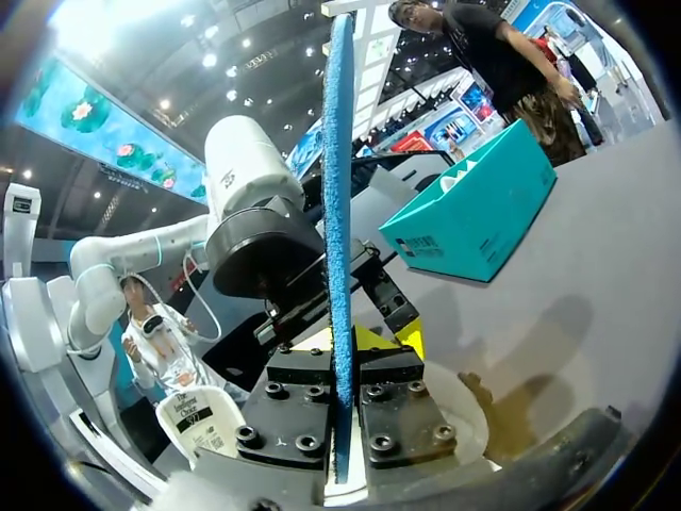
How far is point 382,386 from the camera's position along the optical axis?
6.6 centimetres

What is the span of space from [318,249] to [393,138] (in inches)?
286.63

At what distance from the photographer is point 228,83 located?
3.812 m

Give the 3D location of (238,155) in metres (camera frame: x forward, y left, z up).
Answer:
(0.211, 0.115, 0.096)

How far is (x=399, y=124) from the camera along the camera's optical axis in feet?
21.692

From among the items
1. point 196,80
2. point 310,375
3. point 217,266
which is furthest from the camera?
point 196,80

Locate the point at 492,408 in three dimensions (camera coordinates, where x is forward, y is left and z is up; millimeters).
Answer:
(114, -116, -129)

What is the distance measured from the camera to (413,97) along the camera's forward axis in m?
6.454

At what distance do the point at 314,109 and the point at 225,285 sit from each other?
7362 mm

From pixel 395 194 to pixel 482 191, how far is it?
1.711ft

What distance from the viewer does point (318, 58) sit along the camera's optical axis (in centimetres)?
456.4

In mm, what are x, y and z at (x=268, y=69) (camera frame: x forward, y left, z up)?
(4111, 1911, 4358)

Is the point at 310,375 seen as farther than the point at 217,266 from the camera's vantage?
No

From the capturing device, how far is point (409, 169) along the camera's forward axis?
102.86 inches

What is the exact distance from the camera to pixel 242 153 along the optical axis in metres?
0.212

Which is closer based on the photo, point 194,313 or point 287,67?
point 194,313

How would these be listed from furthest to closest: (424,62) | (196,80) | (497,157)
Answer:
(424,62) → (196,80) → (497,157)

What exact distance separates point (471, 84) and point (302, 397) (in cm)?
820.2

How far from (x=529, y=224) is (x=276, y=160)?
15.01 inches

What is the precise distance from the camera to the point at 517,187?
0.275 metres

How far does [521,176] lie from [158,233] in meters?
0.811

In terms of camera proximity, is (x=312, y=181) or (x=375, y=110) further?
(x=375, y=110)

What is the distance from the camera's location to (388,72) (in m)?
6.072
